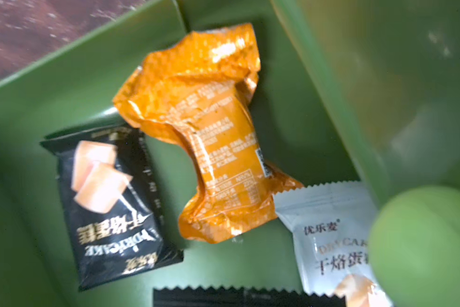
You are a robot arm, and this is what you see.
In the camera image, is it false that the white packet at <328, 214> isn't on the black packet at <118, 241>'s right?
Yes
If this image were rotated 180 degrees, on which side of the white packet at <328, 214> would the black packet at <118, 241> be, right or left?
Right
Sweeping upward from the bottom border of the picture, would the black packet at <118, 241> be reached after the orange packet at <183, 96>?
No
